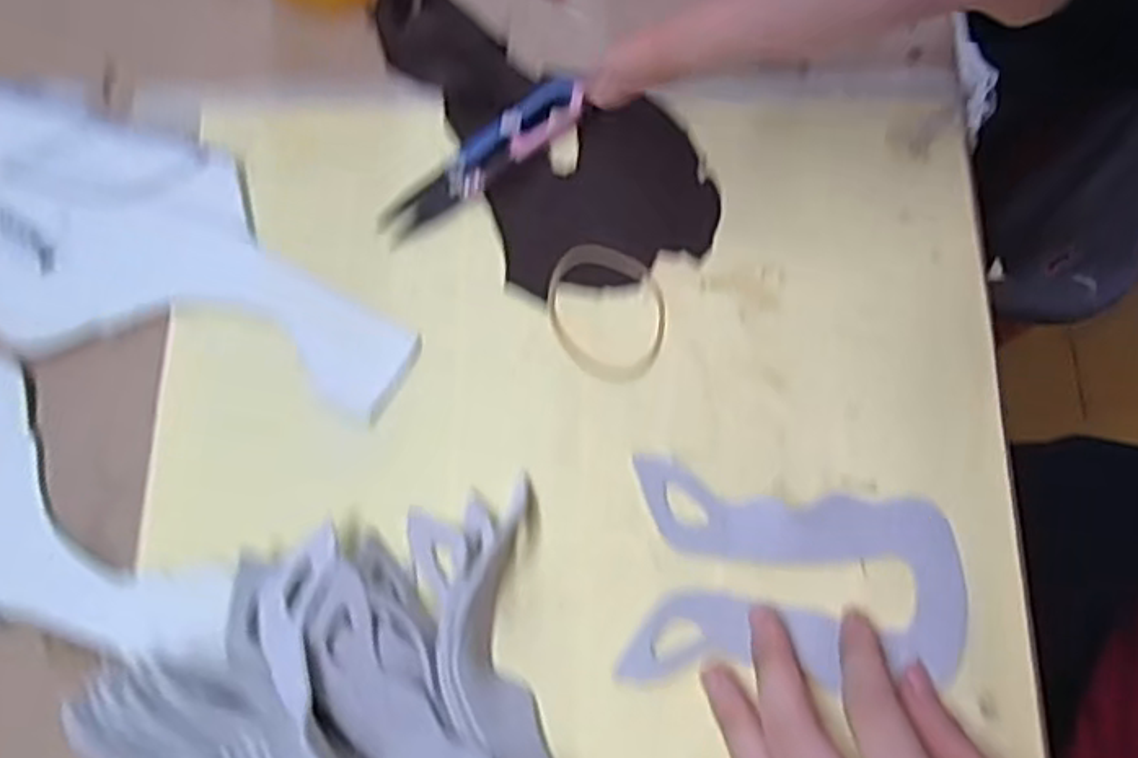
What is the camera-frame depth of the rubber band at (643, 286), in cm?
35.7
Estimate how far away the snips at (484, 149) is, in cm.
37.2
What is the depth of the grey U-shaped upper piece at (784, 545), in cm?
33.3
